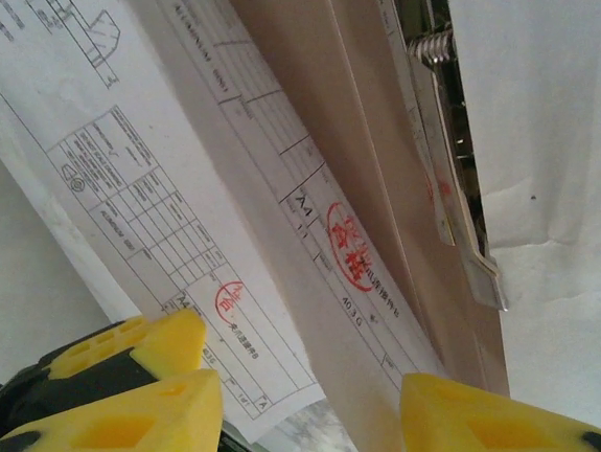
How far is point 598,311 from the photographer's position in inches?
3.93

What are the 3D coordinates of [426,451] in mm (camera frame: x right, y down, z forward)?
(23, 41, 73)

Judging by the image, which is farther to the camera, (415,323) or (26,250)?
(26,250)

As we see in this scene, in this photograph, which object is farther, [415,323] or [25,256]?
[25,256]

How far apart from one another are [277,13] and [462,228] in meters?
0.082

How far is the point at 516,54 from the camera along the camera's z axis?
8.2 cm

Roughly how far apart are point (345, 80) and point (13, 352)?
645mm

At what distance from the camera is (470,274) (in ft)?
0.392

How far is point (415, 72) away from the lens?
0.326 feet

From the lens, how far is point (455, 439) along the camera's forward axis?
6.1cm

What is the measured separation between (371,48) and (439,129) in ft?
0.090

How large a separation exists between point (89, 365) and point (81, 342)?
3.1 centimetres

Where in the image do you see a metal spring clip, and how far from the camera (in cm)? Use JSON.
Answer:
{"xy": [451, 156], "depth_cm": 10.4}

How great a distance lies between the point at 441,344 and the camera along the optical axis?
0.150 m

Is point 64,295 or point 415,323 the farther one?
point 64,295

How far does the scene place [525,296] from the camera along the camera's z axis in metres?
0.111

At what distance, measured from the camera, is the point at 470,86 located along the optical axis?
0.298ft

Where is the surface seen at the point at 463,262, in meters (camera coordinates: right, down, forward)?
(0.048, 0.011, 0.120)
